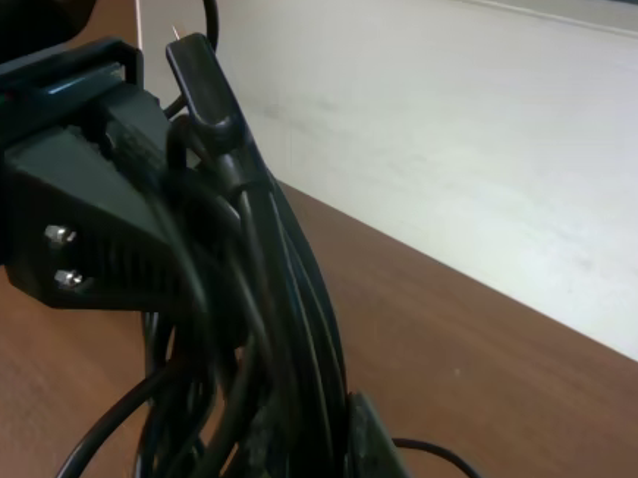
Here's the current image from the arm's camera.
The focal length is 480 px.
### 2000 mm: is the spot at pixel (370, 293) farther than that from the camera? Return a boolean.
false

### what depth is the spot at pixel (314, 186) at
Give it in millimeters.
About 869 mm from the camera.

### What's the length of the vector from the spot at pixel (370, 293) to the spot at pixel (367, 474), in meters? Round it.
0.60 m or so.

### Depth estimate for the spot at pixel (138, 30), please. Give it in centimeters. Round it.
Approximately 103 cm.

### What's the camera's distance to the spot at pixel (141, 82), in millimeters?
Maybe 189 mm.

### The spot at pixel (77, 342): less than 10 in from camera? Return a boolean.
false

